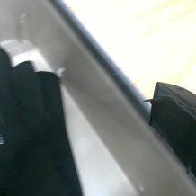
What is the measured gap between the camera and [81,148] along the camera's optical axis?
204 millimetres

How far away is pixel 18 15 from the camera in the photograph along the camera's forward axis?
19.9 cm

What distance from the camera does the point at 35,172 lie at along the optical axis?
181 millimetres

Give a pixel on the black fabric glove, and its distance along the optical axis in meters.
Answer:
[29,137], 0.191 meters

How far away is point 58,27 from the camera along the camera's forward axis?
0.17 m

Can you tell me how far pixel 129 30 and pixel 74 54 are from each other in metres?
0.15

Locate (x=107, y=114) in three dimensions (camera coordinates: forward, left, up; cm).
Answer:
(18.0, -0.8, -1.5)

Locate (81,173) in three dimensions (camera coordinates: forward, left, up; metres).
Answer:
(0.195, 0.017, -0.076)

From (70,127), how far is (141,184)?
0.287 feet

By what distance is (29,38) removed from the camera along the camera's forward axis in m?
0.23

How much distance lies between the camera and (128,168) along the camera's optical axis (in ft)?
0.65

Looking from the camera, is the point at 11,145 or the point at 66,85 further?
the point at 66,85

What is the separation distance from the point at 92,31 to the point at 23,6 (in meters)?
0.11

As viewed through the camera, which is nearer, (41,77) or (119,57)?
(41,77)

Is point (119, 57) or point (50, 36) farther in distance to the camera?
point (119, 57)

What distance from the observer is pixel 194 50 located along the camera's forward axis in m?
0.31

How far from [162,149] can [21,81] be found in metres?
0.15

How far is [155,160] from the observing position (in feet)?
0.52
